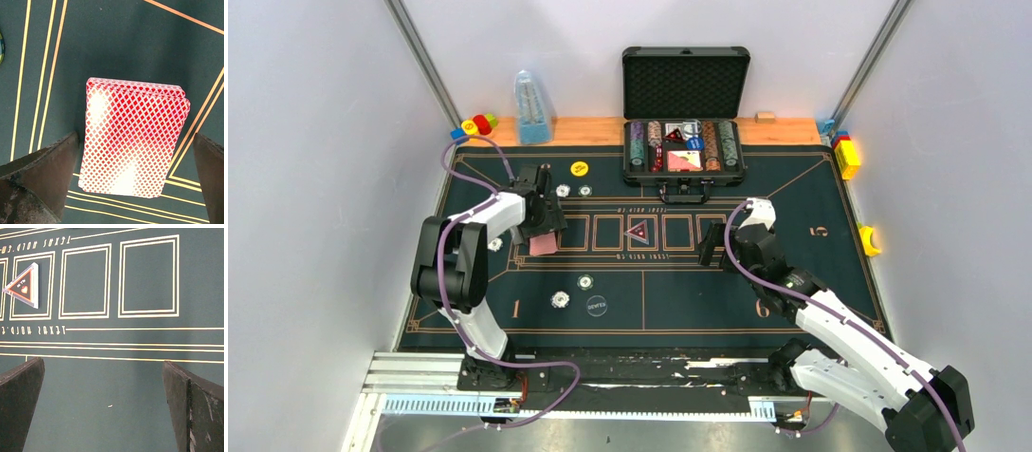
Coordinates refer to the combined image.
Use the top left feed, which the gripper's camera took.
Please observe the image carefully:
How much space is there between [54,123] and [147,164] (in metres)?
0.073

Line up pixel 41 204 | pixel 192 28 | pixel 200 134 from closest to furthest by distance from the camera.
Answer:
pixel 41 204 < pixel 192 28 < pixel 200 134

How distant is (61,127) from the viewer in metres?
0.153

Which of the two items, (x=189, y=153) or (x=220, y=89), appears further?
(x=189, y=153)

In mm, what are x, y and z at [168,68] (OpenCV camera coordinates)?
(36, -28, 127)

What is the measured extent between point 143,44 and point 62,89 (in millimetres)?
61

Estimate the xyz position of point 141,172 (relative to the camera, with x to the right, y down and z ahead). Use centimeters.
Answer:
(2.1, 4.4, 14.4)

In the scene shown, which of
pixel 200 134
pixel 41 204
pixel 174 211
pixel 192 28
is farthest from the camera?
pixel 174 211

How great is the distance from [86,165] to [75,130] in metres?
0.028

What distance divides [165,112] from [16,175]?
0.280 feet

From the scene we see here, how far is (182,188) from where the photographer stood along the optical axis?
6.79 inches

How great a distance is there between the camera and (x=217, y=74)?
0.411ft

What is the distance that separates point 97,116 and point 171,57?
0.195 ft

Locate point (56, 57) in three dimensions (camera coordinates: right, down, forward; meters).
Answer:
(-0.034, -0.034, 0.130)

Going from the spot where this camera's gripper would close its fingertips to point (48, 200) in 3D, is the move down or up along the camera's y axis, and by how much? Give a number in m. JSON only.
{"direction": "down", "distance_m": 0.024}

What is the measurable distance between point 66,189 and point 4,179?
0.206ft

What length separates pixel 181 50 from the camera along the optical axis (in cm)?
12.1

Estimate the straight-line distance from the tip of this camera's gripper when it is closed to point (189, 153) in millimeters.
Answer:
47

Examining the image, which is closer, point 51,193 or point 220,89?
point 51,193

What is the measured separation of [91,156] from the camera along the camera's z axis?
14.0 cm

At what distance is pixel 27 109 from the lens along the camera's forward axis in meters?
0.149

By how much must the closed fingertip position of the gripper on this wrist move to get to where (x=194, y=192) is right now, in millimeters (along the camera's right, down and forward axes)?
(57, 54, 26)

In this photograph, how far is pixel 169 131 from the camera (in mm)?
129

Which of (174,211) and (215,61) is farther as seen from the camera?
(174,211)

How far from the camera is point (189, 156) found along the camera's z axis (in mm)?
157

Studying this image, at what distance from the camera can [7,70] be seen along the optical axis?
13.7cm

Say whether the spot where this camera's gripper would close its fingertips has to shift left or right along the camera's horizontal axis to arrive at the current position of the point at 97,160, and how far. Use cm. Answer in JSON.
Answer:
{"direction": "left", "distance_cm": 2.7}
